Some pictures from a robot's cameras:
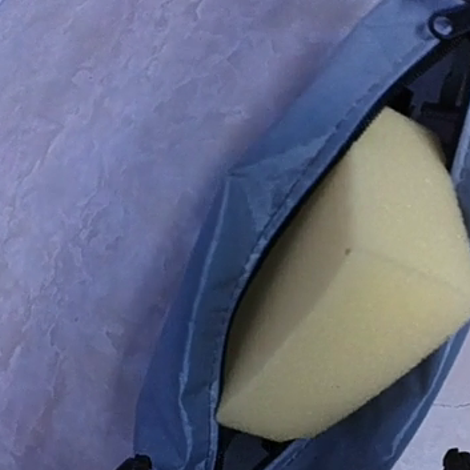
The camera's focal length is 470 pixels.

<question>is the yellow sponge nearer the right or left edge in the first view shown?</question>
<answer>Right</answer>
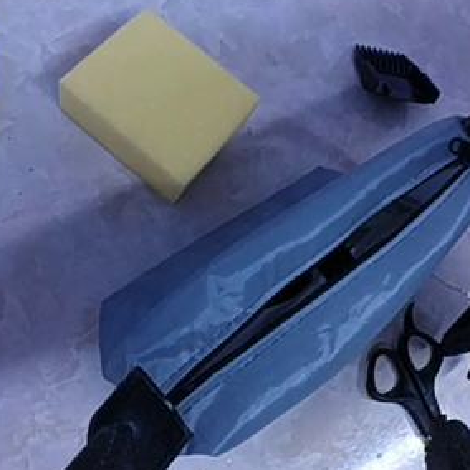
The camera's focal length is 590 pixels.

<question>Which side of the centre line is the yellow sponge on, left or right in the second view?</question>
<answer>Left</answer>
